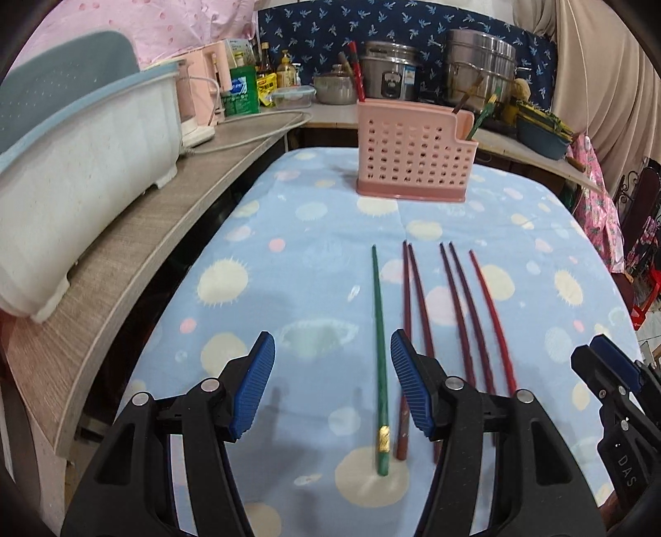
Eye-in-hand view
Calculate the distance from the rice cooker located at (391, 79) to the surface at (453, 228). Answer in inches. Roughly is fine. 28 in
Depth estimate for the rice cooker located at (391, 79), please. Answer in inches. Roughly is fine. 28 in
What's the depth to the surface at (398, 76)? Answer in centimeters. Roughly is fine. 69 cm
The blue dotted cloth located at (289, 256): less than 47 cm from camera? yes
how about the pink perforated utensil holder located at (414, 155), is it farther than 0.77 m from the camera no
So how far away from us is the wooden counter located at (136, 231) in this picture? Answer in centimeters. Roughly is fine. 24 cm
